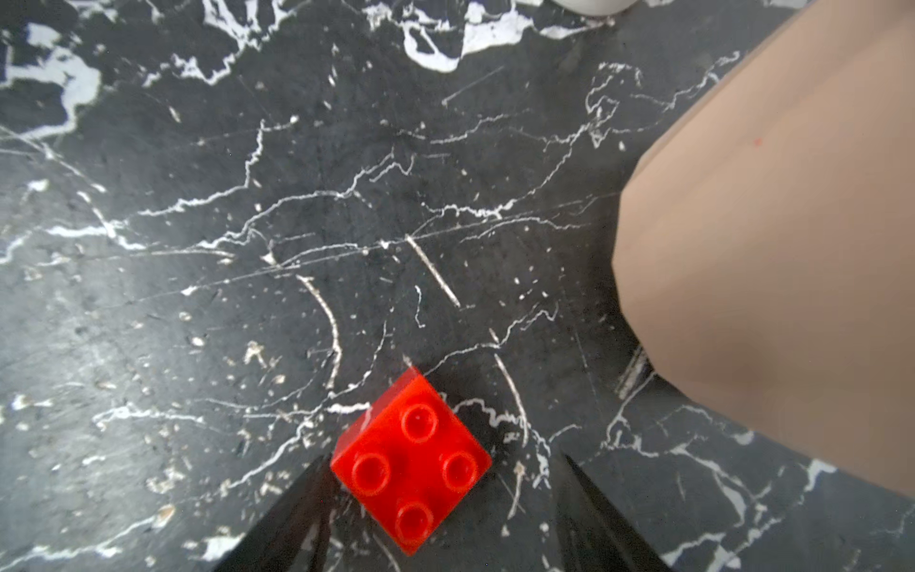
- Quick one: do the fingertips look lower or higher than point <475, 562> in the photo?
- The fingertips are higher in the photo.
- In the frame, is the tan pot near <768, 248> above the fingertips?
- Yes.
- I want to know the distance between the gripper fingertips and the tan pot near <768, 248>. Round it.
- Estimated at 9 centimetres.
